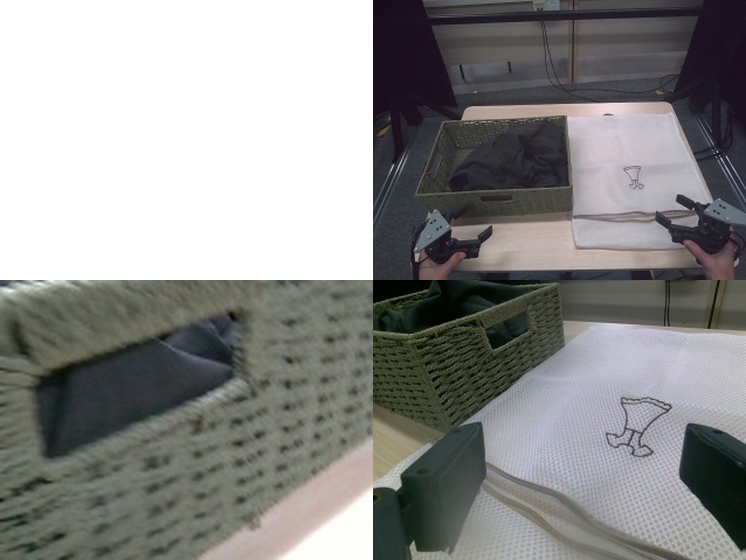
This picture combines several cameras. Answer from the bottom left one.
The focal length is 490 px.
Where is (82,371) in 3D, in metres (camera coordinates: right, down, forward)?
(-0.029, -0.013, 0.134)

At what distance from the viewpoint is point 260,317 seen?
6.91 inches

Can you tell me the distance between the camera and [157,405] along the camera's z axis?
0.521 feet

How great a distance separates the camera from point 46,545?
14.4 centimetres

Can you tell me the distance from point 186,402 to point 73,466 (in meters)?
0.05

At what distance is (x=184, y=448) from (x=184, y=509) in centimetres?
2.8

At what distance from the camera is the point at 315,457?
249mm

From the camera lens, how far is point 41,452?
0.433 ft

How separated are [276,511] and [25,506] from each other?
5.22 inches

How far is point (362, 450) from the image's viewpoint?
27.9 centimetres

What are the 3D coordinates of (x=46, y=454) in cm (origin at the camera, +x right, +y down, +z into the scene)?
(-3.9, 1.0, 13.3)

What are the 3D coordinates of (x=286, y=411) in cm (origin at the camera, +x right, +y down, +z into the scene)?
(4.1, -0.3, 21.2)

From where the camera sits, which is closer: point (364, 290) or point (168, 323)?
point (168, 323)

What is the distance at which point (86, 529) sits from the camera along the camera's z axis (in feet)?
0.51

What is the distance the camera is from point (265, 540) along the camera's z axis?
21.6 centimetres

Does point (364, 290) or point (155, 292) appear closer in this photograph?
point (155, 292)

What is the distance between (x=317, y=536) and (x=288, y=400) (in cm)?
6.3

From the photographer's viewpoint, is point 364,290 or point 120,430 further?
point 364,290

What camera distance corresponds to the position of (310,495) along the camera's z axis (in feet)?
0.80

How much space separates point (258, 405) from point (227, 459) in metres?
0.03
